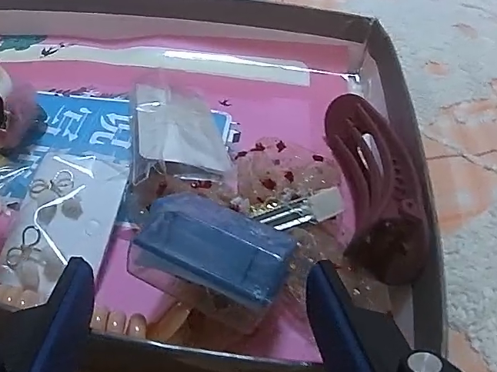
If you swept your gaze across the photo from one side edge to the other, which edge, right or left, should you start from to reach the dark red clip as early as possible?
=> right
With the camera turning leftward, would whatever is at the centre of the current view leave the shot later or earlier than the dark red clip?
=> later
